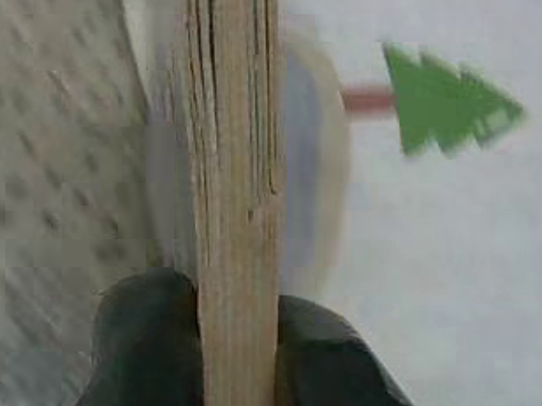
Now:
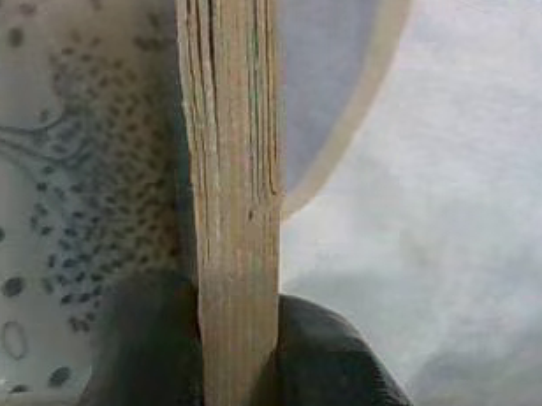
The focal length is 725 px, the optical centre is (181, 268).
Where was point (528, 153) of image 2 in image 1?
[500, 306]
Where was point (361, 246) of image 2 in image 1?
out of view
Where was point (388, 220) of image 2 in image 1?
hidden
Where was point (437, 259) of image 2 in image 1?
out of view
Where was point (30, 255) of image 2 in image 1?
out of view
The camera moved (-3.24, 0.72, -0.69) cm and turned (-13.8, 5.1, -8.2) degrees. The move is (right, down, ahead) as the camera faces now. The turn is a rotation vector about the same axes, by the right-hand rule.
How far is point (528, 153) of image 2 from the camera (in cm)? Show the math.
Same point in image 1: (500, 306)
Lens distortion: small
With the camera's turn undone = (500, 306) rotated by (13.8, -5.1, 8.2) degrees = (432, 172)
Disparity in x = 432 - 528 = -96 px
Pixels from centre = 432 - 181 = 251 px
Depth = (focal length · move right - pixels from centre · move ahead) / disparity = (725 · (-3.24) - 251 · (-0.69)) / (-96) = (-2349 - (-173.19)) / (-96) = -2175.81 / (-96) = 22.7 cm
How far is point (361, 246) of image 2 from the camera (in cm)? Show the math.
Same point in image 1: out of view, so can't triangulate
Estimated depth ≈ 22.8 cm
